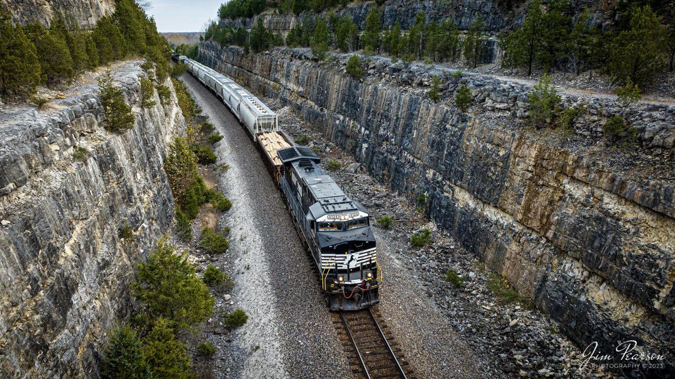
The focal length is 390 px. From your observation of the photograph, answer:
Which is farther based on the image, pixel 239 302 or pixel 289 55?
pixel 289 55

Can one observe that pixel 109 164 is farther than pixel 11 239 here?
Yes

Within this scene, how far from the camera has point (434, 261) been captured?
19547mm

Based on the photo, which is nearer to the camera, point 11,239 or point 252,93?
point 11,239

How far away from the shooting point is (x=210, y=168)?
1211 inches

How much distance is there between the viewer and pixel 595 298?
522 inches

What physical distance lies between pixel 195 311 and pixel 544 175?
14094mm

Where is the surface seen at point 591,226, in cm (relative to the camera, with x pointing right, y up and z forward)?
(887, -131, 1353)

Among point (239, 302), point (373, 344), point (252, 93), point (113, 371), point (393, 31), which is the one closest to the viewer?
point (113, 371)

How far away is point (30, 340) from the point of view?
8.70 m

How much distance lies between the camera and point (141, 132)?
760 inches

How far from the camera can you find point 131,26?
32156 millimetres

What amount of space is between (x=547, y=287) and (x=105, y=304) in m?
15.6

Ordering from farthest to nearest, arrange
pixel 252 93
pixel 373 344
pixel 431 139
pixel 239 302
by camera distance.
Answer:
pixel 252 93 → pixel 431 139 → pixel 239 302 → pixel 373 344

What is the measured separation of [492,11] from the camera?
28.4 metres

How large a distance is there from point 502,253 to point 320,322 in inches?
340

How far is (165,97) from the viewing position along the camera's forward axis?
28.5 meters

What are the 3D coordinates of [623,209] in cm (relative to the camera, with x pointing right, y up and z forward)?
(938, -64, 1270)

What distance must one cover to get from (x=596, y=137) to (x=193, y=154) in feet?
77.3

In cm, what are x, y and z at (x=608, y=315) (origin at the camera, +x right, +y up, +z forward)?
(892, -414, 1277)

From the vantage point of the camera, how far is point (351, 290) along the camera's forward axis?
15.5m

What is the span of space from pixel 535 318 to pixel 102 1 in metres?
39.8

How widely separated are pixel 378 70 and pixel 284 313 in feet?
70.7
